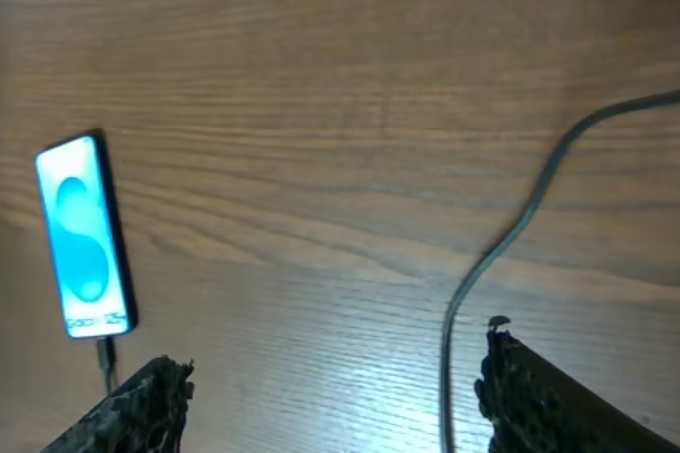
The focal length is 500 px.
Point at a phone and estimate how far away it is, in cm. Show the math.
Location: (70, 162)
Endpoints: (68, 139), (103, 335)
Span in the image = sqrt((103 - 68)^2 + (335 - 139)^2) = 199 px
Physical span ≈ 15.8 cm
Distance = focal length * physical span / span in the image = 500 * 15.8 / 199 = 39.7 cm
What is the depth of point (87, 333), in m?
0.403
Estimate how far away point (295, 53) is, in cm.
31.6
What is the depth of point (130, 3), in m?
0.371
